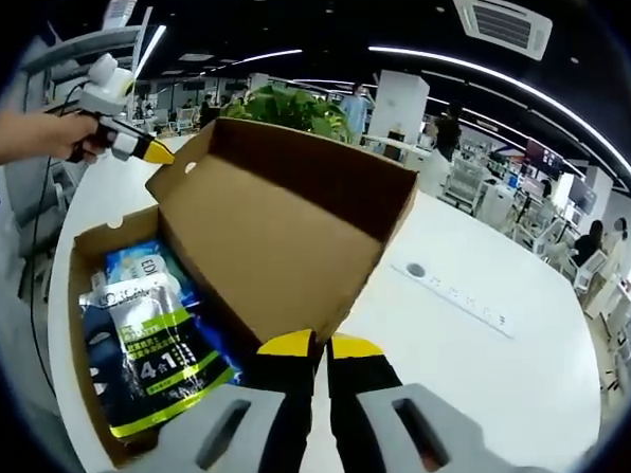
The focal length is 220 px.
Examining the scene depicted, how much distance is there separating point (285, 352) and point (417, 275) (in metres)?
0.353

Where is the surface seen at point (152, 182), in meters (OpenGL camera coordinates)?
(-0.231, 0.076, -0.249)

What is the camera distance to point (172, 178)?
0.877ft

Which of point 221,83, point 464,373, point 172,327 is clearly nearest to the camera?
point 172,327

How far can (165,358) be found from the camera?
12.9 cm

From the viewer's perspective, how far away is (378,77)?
4619 mm

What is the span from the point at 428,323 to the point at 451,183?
2841 millimetres

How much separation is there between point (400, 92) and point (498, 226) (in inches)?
159.45

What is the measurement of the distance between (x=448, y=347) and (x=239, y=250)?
0.298 metres

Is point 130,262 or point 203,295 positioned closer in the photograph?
point 203,295

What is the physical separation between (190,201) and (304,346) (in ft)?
0.784

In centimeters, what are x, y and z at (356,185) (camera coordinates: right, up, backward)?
(3.5, 4.3, -18.4)

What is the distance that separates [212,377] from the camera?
0.132 meters

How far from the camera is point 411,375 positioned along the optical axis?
0.211m

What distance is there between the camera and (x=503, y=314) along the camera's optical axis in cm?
30.1

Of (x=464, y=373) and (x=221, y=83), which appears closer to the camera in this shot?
(x=464, y=373)

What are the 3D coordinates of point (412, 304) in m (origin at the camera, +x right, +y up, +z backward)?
(0.151, -0.106, -0.314)

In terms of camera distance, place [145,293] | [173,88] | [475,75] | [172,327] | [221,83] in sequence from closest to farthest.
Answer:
[172,327] < [145,293] < [475,75] < [173,88] < [221,83]

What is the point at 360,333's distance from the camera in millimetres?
260

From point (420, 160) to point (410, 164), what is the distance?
17.1cm

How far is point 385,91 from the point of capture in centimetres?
448.9

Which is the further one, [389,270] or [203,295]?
[389,270]

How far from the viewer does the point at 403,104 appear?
14.367 feet
